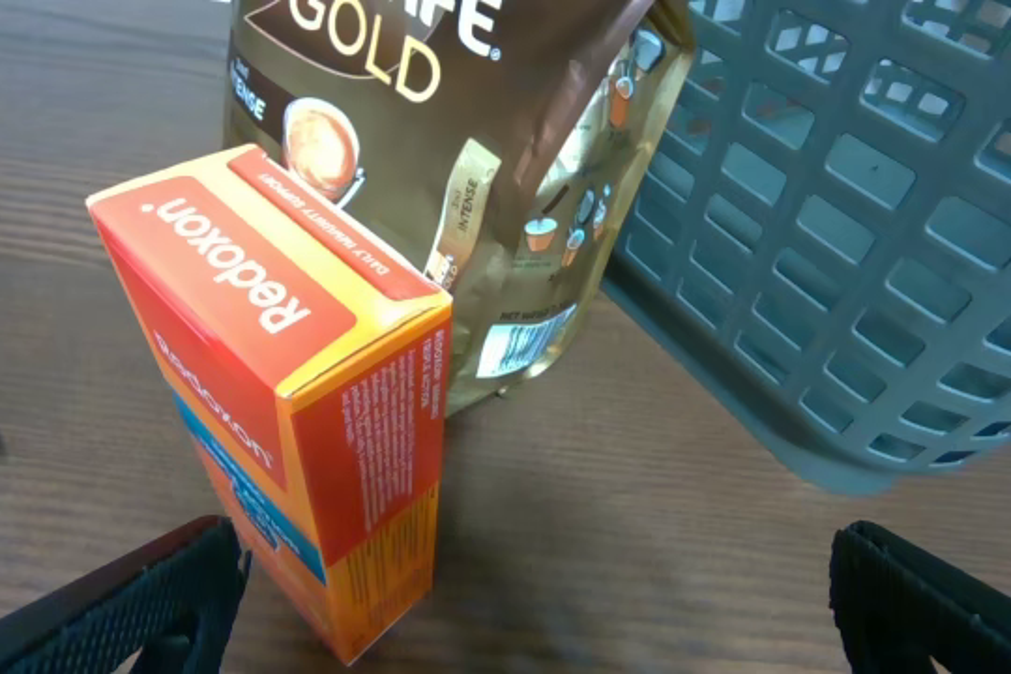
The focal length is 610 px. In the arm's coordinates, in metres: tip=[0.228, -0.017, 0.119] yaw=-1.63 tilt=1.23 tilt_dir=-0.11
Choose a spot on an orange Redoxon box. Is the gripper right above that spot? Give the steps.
Orange Redoxon box: pixel (289, 392)
Spot straight below the gripper: below the image
Gap right in the image ≈ -0.041 m
Gap up in the image ≈ 0.019 m
Image right, in the arm's axes = (cos(yaw), sin(yaw)) = (cos(-1.63), sin(-1.63)) = (-0.059, -0.998)
Image up, in the arm's axes = (-sin(yaw), cos(yaw)) = (0.998, -0.059)
Move = gap right × image right + gap up × image up = -0.041 × (-0.059, -0.998) + 0.019 × (0.998, -0.059) = (0.021, 0.040) m
New position = tip + move = (0.228, -0.017) + (0.021, 0.040) = (0.249, 0.023) m
Distance to move = √(0.021² + 0.040²) = 0.045 m
Lined up (within 0.02 m)? 0.045 ≥ 0.02, so no
